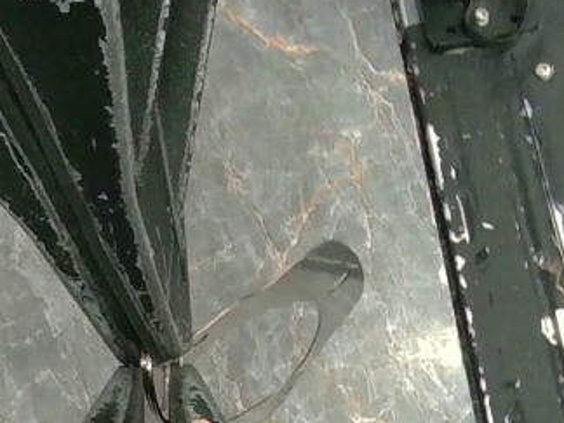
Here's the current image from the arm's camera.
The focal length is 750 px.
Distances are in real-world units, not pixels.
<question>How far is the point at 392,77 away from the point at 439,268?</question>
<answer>13.8 centimetres</answer>
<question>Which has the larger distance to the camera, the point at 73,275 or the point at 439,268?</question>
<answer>the point at 439,268</answer>
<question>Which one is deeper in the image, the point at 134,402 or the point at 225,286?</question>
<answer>the point at 225,286</answer>
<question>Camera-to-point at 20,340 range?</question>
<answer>46.7 centimetres</answer>
